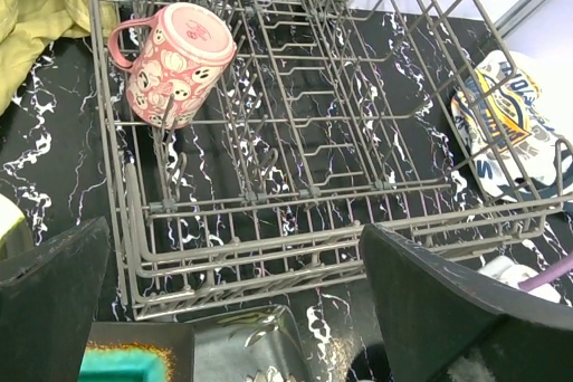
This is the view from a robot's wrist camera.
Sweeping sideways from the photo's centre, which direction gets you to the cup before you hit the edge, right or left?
Left
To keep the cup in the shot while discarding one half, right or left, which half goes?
Right
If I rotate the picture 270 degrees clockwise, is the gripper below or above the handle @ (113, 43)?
Above
